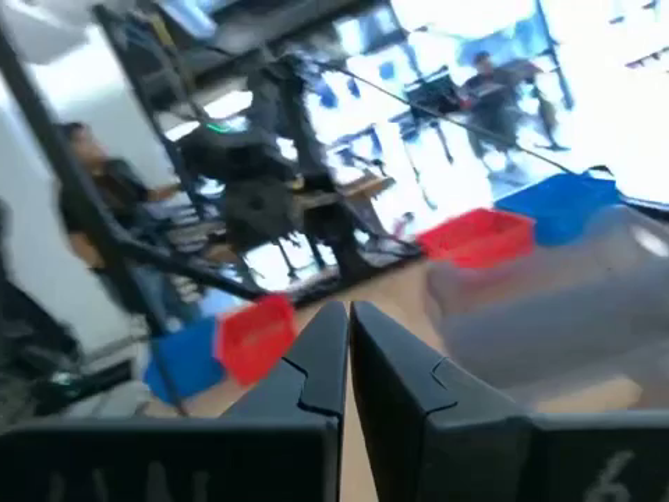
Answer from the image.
The estimated depth of the spot at column 298, row 307 from the camera is 0.80 meters.
The spot at column 393, row 329 sits 0.09 meters from the camera.
Seen from the camera, of the spot at column 661, row 133 and the spot at column 75, row 283 the further one is the spot at column 661, row 133.
The range from the camera to the spot at column 286, row 57 is 0.71 meters.
Of the spot at column 397, row 396 and the spot at column 535, row 39, the lower depth value goes to the spot at column 397, row 396.
The Euclidean distance from the spot at column 535, row 39 to the spot at column 397, row 396 measures 4.27 meters.
